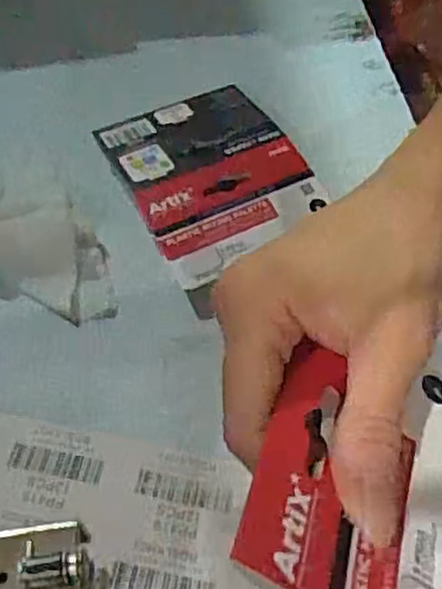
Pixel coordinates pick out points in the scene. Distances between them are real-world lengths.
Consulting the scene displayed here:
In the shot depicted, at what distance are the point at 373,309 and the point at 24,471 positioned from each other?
0.632 ft

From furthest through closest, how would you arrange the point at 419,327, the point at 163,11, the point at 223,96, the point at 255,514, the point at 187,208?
the point at 163,11
the point at 223,96
the point at 187,208
the point at 419,327
the point at 255,514

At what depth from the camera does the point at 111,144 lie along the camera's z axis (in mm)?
412

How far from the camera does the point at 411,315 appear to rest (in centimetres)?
20.4

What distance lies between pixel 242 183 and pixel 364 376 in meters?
0.217

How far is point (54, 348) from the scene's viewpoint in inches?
13.94

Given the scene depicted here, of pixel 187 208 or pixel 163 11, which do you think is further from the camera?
pixel 163 11

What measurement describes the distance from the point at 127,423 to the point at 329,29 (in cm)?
34.2

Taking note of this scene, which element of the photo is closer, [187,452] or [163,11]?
[187,452]

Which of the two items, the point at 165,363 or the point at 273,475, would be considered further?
the point at 165,363

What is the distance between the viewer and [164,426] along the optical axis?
33.2cm

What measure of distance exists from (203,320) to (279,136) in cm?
12.7

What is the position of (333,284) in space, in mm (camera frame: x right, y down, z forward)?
(33, -3, 203)

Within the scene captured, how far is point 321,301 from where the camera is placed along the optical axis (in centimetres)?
20.1

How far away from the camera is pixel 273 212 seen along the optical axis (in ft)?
1.270

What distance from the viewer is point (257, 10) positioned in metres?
0.512

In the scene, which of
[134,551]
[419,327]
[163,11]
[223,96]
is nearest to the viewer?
[419,327]

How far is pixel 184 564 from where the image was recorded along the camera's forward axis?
0.300 metres

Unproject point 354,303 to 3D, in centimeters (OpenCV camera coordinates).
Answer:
(3.9, 0.2, 20.2)

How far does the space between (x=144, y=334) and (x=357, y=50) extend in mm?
279

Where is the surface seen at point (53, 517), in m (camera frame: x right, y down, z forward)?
(-0.073, 0.097, 0.310)

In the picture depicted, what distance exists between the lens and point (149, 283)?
368 mm

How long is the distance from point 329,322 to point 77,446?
170 millimetres
